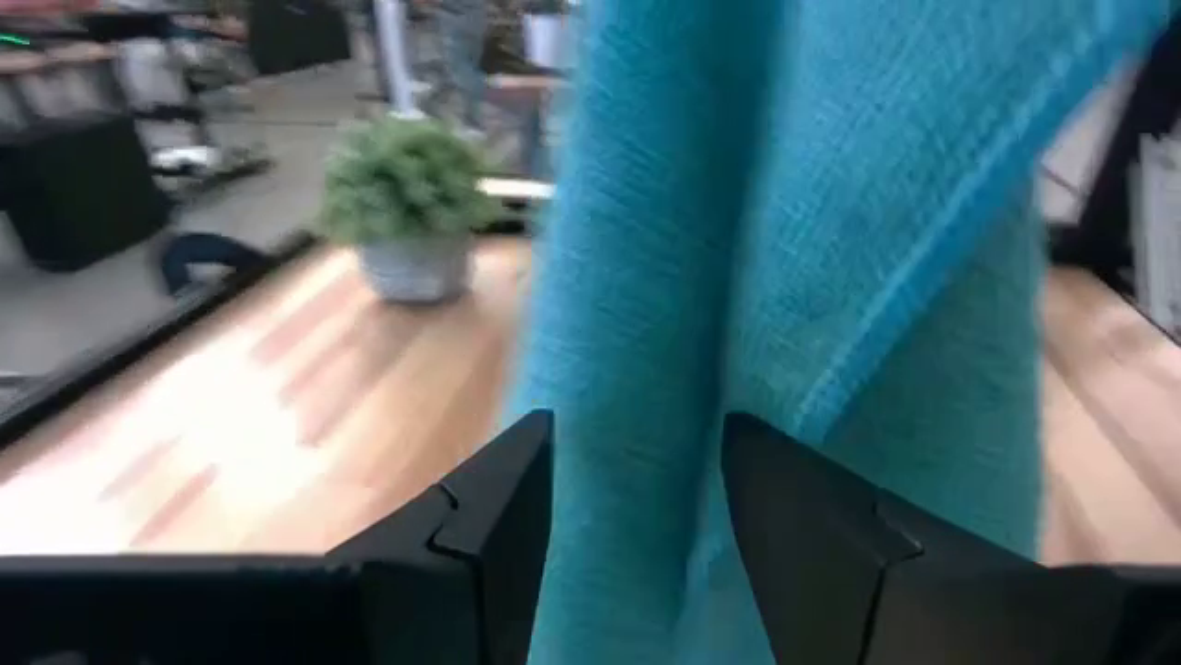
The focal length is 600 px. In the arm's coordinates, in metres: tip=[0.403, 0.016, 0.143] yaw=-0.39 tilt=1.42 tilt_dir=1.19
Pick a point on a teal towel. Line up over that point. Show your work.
Teal towel: pixel (812, 242)
Spot straight below the gripper: (650, 456)
Error right in the image ≈ 0.026 m
Error up in the image ≈ 0.004 m
Image right, in the arm's axes = (cos(yaw), sin(yaw)) = (cos(-0.39), sin(-0.39)) = (0.925, -0.380)
Image up, in the arm's axes = (-sin(yaw), cos(yaw)) = (0.380, 0.925)
Move = error right * image right + error up * image up = 0.026 * (0.925, -0.380) + 0.004 * (0.380, 0.925) = (0.026, -0.006) m
Goal = tip + move = (0.403, 0.016) + (0.026, -0.006) = (0.429, 0.010) m
Distance to move = sqrt(0.026^2 + (-0.006)^2) = 0.027 m
Lined up before moving (within 0.02 m)? 0.027 >= 0.02, so no
